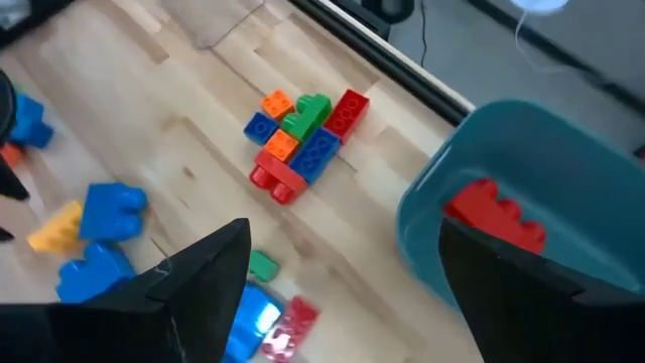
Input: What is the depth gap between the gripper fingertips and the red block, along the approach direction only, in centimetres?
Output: 20.6
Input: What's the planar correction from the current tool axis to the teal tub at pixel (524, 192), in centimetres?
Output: 21.7 right, then 8.7 down
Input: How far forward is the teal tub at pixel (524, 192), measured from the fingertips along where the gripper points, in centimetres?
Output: 24.1
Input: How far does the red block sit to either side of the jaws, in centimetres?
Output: 16.9 right
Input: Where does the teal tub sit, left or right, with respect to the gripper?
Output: right
